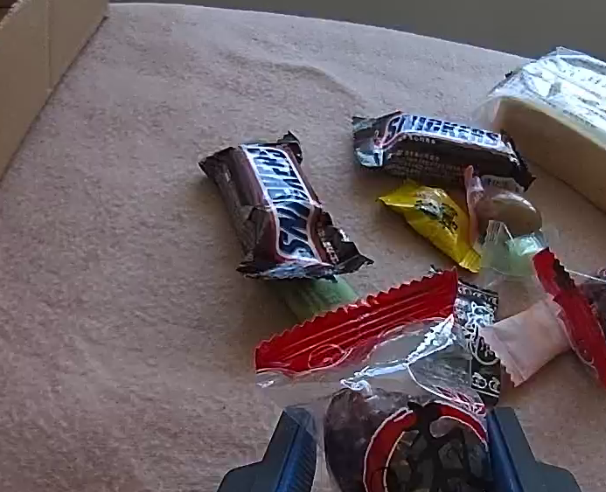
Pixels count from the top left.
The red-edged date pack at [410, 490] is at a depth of 91 mm.
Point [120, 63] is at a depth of 251 mm.
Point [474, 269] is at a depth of 187 mm.
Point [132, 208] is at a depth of 187 mm.
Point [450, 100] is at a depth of 268 mm.
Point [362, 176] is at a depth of 215 mm.
